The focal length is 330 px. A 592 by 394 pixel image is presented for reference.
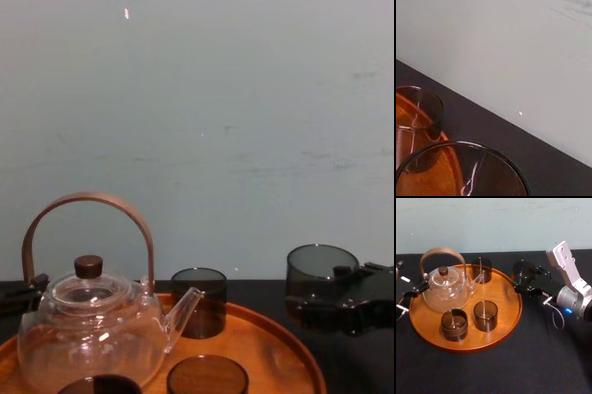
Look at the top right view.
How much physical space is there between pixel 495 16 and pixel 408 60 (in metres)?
0.173

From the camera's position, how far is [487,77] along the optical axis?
43.1cm

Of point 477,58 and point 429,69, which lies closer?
point 477,58

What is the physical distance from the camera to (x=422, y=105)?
0.323 meters

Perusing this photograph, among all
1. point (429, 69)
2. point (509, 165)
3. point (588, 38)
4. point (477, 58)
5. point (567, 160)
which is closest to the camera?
point (509, 165)

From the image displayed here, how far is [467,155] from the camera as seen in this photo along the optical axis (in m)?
0.185

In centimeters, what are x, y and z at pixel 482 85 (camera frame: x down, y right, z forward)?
(-1.7, -1.7, 44.0)

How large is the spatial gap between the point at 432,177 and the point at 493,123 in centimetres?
23.5

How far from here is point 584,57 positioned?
358 mm

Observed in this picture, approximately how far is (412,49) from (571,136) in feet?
0.848

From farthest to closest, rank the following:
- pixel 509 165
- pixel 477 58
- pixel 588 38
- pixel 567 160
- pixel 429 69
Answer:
1. pixel 429 69
2. pixel 477 58
3. pixel 567 160
4. pixel 588 38
5. pixel 509 165

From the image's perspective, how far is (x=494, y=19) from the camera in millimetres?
395

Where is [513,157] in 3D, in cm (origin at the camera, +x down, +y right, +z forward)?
(6.8, 2.1, 37.0)

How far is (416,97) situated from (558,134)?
0.600 ft

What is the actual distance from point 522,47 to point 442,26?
11.9 centimetres

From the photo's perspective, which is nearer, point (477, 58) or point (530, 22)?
point (530, 22)

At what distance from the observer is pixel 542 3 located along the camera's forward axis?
35.9cm

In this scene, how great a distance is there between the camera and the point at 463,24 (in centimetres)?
42.1

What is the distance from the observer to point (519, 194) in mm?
175

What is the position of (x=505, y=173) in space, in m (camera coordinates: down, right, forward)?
(0.042, 0.006, 0.181)

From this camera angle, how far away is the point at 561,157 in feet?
1.282

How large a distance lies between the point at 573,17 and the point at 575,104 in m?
0.096

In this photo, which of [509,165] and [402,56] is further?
[402,56]
